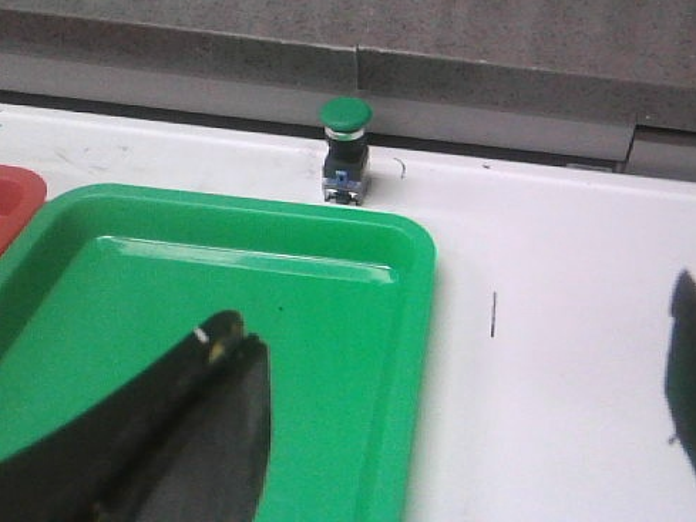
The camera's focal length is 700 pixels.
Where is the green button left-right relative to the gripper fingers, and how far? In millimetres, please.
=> left by 80 millimetres
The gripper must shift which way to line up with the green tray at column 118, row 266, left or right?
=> left
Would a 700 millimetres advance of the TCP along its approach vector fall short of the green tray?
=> no
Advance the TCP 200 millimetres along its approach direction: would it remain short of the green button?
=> yes
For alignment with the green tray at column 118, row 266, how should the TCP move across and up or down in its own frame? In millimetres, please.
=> left by 223 millimetres, then down by 156 millimetres
